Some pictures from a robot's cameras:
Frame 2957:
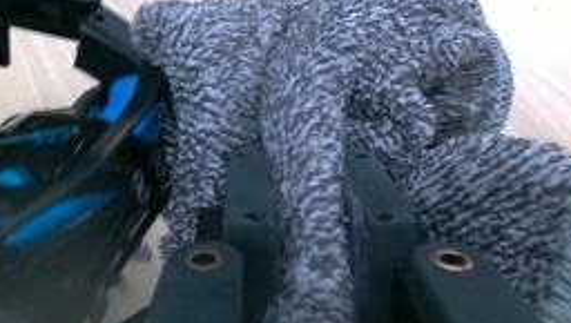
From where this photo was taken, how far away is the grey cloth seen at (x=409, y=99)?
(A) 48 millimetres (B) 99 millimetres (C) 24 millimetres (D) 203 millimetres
(B) 99 millimetres

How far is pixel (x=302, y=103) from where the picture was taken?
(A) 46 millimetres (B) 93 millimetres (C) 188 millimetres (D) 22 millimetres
(B) 93 millimetres

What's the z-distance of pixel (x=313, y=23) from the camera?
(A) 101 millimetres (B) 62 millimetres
(A) 101 millimetres

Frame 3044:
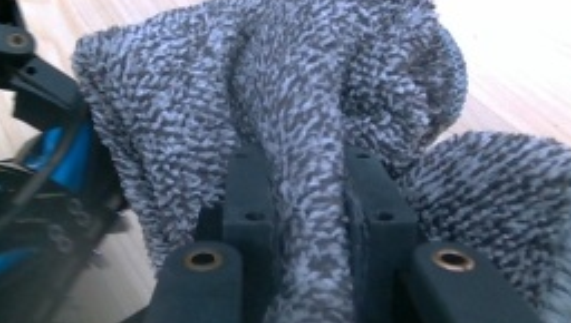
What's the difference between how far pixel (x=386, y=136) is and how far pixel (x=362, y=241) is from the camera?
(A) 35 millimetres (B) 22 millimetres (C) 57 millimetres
(B) 22 millimetres

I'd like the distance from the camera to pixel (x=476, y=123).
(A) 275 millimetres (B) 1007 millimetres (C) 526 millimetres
(A) 275 millimetres

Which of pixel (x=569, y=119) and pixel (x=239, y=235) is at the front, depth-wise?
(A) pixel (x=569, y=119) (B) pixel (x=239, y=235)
(B) pixel (x=239, y=235)

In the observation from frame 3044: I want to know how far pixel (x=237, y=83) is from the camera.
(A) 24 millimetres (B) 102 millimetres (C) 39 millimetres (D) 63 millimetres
(B) 102 millimetres

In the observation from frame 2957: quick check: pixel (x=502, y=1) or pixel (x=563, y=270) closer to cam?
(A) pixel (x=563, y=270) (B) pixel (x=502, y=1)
(A) pixel (x=563, y=270)

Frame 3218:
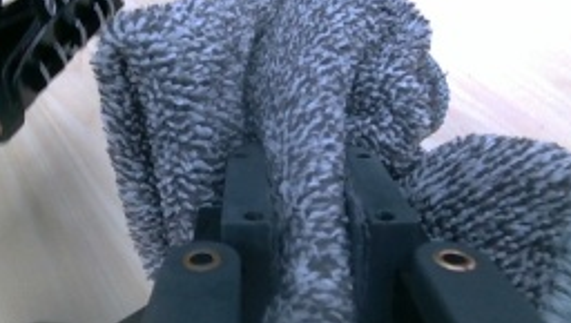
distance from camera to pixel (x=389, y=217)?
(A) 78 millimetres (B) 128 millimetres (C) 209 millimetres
(A) 78 millimetres

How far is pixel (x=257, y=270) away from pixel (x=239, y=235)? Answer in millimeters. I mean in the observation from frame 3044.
7 millimetres

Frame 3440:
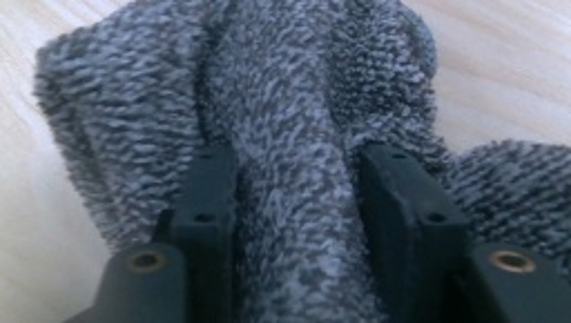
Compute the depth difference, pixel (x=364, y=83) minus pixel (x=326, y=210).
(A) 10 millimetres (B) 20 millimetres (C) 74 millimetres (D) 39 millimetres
(B) 20 millimetres

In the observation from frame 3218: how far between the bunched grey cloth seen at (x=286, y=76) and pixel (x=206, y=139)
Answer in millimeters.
21 millimetres

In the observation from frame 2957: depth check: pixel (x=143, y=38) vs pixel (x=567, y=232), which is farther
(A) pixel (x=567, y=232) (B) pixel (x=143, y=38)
(B) pixel (x=143, y=38)

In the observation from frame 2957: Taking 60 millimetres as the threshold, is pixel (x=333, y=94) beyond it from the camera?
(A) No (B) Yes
(B) Yes

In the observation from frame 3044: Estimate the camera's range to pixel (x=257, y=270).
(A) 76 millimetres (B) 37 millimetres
(A) 76 millimetres

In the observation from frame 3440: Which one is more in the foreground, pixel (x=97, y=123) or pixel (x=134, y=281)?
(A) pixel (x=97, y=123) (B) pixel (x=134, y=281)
(B) pixel (x=134, y=281)

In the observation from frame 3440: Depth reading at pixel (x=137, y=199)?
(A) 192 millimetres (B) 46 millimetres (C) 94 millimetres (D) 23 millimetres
(C) 94 millimetres

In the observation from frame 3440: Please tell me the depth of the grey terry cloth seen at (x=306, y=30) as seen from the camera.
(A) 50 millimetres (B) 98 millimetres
(B) 98 millimetres

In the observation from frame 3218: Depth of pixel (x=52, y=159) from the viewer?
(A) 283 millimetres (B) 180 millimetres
(A) 283 millimetres

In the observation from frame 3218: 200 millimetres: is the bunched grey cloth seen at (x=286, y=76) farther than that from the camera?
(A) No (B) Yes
(A) No

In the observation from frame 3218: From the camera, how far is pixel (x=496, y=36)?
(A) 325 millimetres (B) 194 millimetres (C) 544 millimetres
(A) 325 millimetres

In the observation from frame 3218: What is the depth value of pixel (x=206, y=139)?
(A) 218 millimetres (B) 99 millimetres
(B) 99 millimetres

